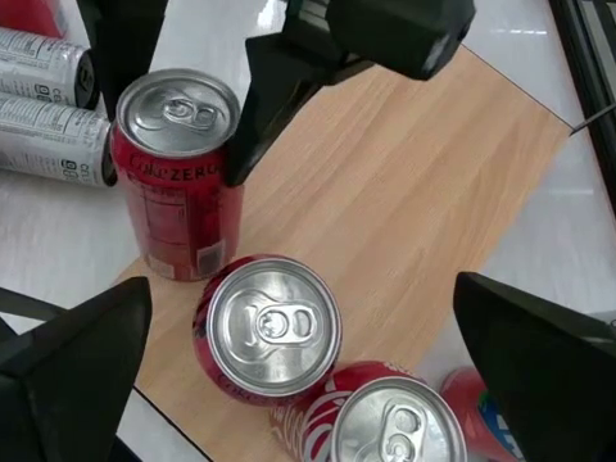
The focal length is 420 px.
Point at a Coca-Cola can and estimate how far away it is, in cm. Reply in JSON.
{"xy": [267, 315], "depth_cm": 17.0}
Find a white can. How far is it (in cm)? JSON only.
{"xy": [25, 135], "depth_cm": 29.6}
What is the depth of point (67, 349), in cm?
6.6
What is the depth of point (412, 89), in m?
0.36
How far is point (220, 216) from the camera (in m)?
0.21
